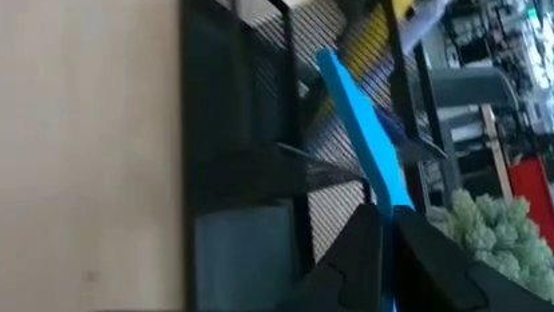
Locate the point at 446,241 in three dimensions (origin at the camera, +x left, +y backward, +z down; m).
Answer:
(-0.032, -0.078, 0.016)

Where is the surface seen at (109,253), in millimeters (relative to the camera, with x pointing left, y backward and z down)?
(61, -171, 36)

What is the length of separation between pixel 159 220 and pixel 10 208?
6.0 centimetres

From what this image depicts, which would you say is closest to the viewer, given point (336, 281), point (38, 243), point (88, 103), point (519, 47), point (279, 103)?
point (336, 281)

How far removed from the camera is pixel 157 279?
18.6 cm

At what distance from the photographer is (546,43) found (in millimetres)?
3766

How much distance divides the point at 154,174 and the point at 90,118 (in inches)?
1.42

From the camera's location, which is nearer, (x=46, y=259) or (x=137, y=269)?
(x=46, y=259)

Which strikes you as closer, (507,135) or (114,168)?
(114,168)

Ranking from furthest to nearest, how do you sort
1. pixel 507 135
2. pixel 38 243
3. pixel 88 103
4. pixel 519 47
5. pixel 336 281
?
pixel 519 47
pixel 507 135
pixel 88 103
pixel 38 243
pixel 336 281

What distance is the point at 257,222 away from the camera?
0.238 m

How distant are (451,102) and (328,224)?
1473 millimetres

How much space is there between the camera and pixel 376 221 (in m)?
0.090

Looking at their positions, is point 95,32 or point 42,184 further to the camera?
point 95,32

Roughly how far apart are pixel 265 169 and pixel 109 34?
0.087 m

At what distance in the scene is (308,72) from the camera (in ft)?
0.811

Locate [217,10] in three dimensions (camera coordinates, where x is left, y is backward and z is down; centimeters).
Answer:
(3.0, -22.8, -7.6)

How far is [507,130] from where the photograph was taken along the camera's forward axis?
8.845 ft

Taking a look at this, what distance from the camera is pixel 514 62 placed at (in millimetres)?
3964

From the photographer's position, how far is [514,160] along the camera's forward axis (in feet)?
8.368

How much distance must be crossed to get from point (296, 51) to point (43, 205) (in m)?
0.152

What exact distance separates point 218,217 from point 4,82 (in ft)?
0.329

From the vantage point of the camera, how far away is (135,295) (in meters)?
0.177
